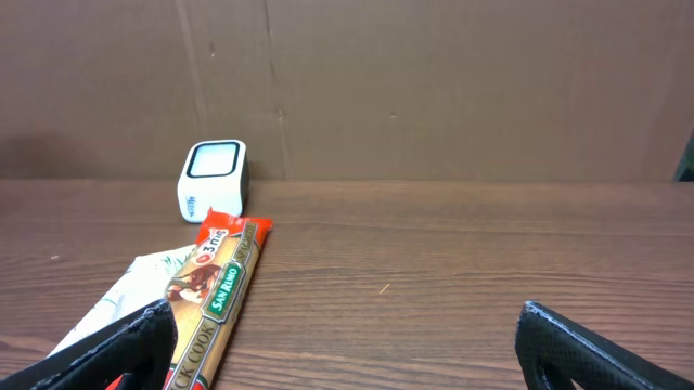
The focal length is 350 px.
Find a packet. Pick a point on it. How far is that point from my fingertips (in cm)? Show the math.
Where the fingertips would meet: at (343, 322), depth ≈ 9.5 cm
Packet: at (208, 285), depth ≈ 33.4 cm
Forward = object depth - fingertip depth = 33.4 - 9.5 = 23.9 cm
Right of the fingertips ≈ -12.8 cm
Down from the fingertips ≈ 5.3 cm
Total distance = sqrt(forward^2 + right^2 + down^2) = sqrt(23.9^2 + (-12.8)^2 + 5.3^2) = 27.6 cm
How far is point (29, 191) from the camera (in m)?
0.66
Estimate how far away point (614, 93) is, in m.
0.55
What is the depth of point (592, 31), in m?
0.52
